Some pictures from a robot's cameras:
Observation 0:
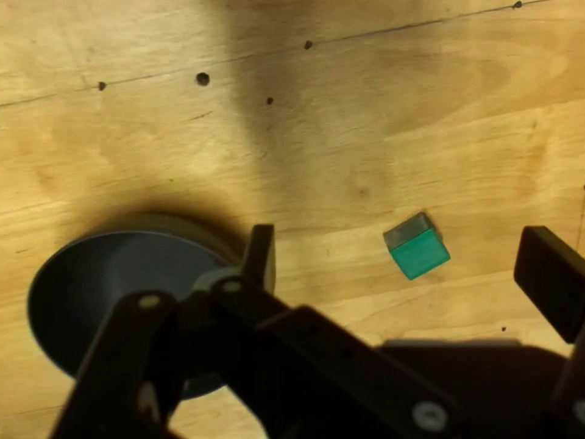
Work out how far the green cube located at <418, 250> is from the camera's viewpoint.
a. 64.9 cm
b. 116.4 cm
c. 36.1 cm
c
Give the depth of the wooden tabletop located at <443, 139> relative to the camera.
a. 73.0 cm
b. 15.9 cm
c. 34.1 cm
c
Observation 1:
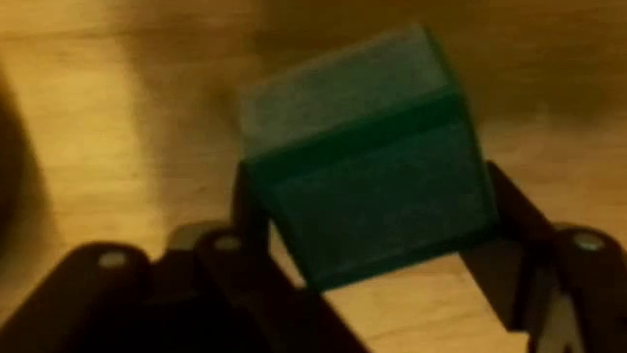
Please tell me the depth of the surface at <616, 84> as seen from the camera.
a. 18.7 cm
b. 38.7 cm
a
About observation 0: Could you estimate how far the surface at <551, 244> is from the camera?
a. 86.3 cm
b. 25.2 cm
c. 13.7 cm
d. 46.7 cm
c
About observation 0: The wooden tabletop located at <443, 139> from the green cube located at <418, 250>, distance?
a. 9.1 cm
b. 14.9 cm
a
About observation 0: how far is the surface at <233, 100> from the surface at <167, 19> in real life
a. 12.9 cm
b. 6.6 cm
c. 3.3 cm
b
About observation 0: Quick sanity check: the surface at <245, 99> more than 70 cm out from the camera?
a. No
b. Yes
a
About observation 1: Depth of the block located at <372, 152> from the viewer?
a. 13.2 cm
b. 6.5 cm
a
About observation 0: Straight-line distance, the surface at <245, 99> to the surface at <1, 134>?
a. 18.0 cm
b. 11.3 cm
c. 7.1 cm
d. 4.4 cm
a
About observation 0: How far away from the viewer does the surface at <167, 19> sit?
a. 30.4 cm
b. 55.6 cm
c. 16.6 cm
a
